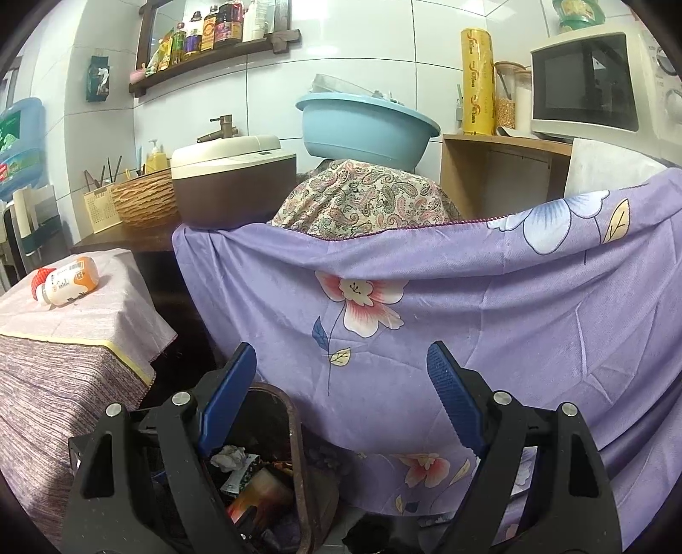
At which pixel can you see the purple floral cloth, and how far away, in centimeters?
[469,307], 25.4 centimeters

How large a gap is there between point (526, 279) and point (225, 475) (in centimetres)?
59.9

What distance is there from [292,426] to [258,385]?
0.093 m

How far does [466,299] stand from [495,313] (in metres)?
0.036

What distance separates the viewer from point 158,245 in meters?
0.501

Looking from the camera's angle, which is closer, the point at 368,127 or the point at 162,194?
the point at 368,127

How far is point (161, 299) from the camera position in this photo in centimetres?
60.9

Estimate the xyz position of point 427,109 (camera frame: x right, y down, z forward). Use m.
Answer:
(0.294, -0.570, 0.734)

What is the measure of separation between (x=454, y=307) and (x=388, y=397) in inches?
7.19

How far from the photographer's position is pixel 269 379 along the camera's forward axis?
18.66 inches

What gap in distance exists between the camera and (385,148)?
477mm

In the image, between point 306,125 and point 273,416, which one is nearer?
point 273,416

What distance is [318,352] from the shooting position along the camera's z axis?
1.433ft

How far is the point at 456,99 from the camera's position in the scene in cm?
70.2

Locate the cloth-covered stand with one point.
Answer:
[63,341]

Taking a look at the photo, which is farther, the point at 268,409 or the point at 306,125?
the point at 306,125

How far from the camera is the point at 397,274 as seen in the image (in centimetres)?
28.1

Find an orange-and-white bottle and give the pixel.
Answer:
[63,279]

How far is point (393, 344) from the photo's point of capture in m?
0.369

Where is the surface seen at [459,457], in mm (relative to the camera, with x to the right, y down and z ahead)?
(190, 294, 319)
